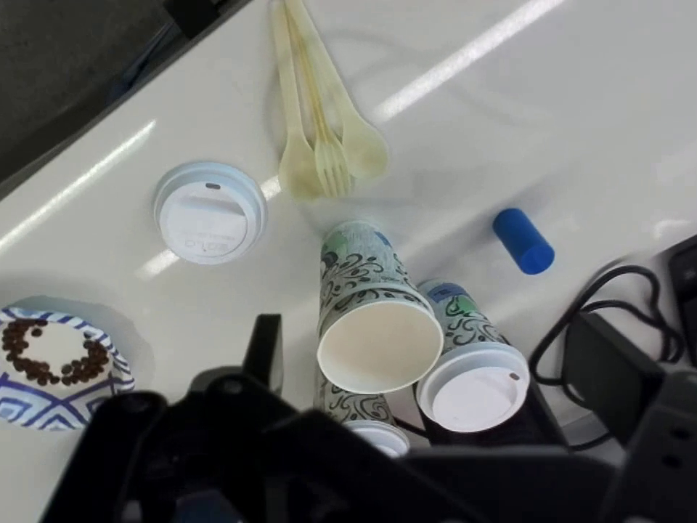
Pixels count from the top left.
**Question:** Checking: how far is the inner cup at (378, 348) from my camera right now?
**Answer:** That's 361 mm.

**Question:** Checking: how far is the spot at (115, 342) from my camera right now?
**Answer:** That's 501 mm.

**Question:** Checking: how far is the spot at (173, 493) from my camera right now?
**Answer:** That's 112 mm.

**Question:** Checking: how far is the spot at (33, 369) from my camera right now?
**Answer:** That's 497 mm.

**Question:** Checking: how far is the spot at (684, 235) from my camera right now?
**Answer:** That's 516 mm.

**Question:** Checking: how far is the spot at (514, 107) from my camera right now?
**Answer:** That's 419 mm.

